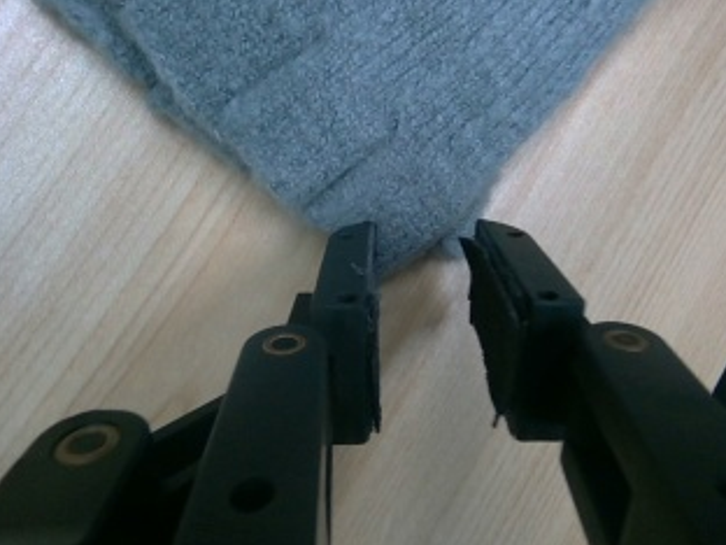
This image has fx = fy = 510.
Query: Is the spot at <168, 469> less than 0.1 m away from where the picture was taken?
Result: yes
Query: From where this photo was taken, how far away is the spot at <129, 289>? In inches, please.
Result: Roughly 4.0 in from the viewpoint.
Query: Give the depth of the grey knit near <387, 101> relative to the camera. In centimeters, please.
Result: Roughly 10.8 cm.
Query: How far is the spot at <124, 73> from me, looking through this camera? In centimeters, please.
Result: The spot at <124, 73> sits about 9.7 cm away.
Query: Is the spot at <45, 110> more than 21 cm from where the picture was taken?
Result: no
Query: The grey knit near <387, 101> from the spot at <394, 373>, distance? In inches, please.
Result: Just about 2.4 in.
